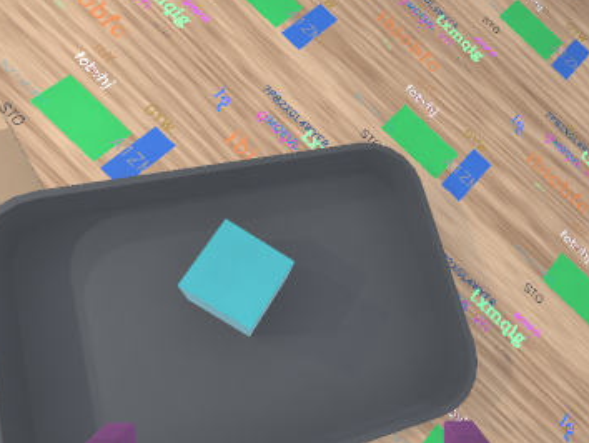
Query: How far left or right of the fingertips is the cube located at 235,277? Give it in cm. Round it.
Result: 4 centimetres to the left.
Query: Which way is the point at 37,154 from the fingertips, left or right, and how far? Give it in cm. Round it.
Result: 17 centimetres to the left.
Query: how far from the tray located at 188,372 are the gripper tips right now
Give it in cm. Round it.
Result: ~15 centimetres.
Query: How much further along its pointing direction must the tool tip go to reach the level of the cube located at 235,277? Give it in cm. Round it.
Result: ~10 centimetres.
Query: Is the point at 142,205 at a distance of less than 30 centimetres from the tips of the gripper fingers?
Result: Yes.
